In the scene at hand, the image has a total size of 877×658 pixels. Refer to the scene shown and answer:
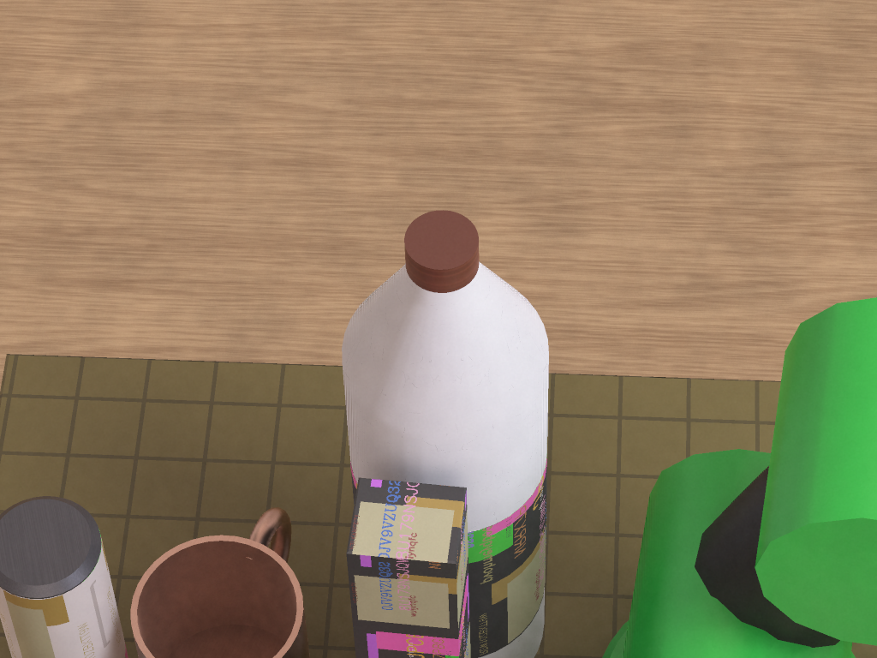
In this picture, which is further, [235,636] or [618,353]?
[618,353]

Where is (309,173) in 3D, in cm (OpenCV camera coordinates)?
(-11.1, -13.4, 250.3)

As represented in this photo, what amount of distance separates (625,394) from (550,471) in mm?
61

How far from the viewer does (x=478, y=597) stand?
1.32 metres

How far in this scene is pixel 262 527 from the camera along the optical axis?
4.497 ft

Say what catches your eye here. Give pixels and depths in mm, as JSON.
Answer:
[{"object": "bottle", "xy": [460, 415], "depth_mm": 1204}]

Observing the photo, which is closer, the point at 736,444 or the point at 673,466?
the point at 673,466

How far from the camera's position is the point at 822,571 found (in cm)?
114.9

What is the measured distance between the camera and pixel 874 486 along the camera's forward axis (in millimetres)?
1119

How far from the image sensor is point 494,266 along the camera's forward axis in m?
2.44

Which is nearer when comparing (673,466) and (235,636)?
(673,466)

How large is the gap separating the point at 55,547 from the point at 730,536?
0.994ft

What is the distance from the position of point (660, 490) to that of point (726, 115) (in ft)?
4.16

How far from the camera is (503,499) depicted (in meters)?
1.26

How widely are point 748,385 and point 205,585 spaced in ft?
1.01

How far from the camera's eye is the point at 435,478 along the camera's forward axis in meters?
1.24

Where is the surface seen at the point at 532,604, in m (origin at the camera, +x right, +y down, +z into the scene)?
(0.044, 0.129, 1.364)

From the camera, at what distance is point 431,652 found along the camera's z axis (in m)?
1.26
